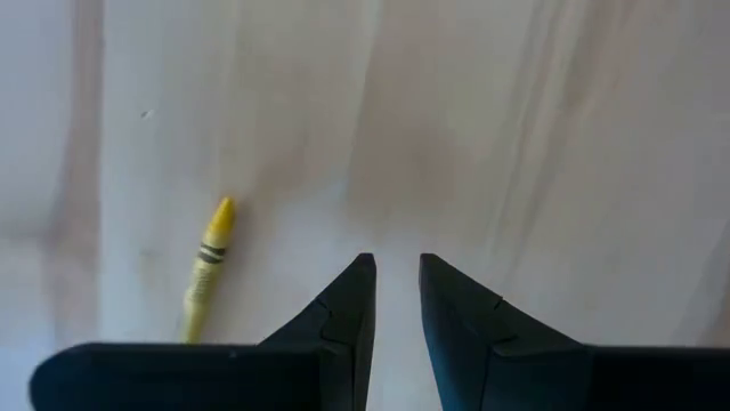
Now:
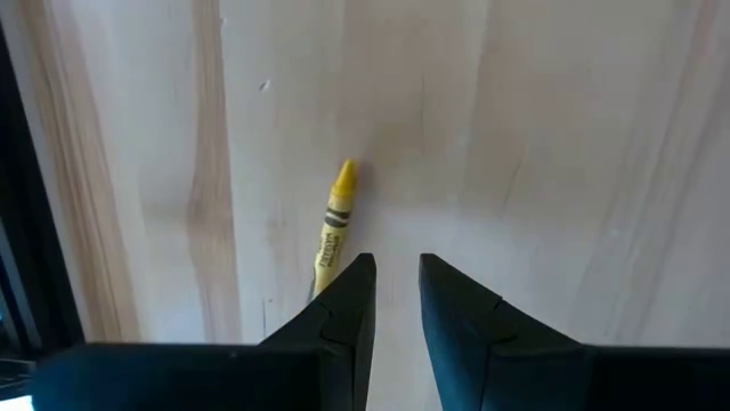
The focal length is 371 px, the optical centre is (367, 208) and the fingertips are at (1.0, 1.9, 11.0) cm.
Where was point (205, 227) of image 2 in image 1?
[67, 252]
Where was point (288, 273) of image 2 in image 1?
[157, 305]
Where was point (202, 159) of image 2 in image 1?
[69, 180]
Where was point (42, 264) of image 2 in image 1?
out of view
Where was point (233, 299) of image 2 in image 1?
[92, 331]
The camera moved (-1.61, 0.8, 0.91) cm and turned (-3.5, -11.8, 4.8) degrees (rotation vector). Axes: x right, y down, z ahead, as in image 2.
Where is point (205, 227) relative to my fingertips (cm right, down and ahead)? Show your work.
Same point in image 1: (67, 252)
Lens distortion: small, but the point shifts too little to triangulate reliably
Depth ~ 15.5 cm
Right of the camera = (x - centre x) * depth / focal length = (205 - 367) * 15.5 / 371 = -6.8 cm
Down from the camera = (y - centre y) * depth / focal length = (227 - 208) * 15.5 / 371 = 0.8 cm
From the fingertips = (right, down, depth) - fingertips = (-6.8, 0.8, 15.5) - (1.0, 1.9, 11.0) = (-7.8, -1.1, 4.5) cm
Between the fingers? no
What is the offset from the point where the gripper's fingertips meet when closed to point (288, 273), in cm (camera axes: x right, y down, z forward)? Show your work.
Same point in image 1: (157, 305)
Lens distortion: small
Corrected for the turn = (157, 305) rotated by (3.5, 11.8, -4.8) degrees = (257, 287)
Disparity in x = 257 - 288 = -31 px
Pixels from centre = 257 - 367 = -110 px
Depth = (focal length * move right - pixels from centre * move ahead) / disparity = (371 * (-1.61) - (-110) * 0.91) / (-31) = (-597.31 - (-100.1)) / (-31) = -497.21 / (-31) = 16.0 cm
Right of the camera = (x - centre x) * depth / focal length = (288 - 367) * 16.0 / 371 = -3.4 cm
Down from the camera = (y - centre y) * depth / focal length = (273 - 208) * 16.0 / 371 = 2.8 cm
From the fingertips = (right, down, depth) - fingertips = (-3.4, 2.8, 16.0) - (1.0, 1.9, 11.0) = (-4.4, 0.9, 5.0) cm
Between the fingers? no
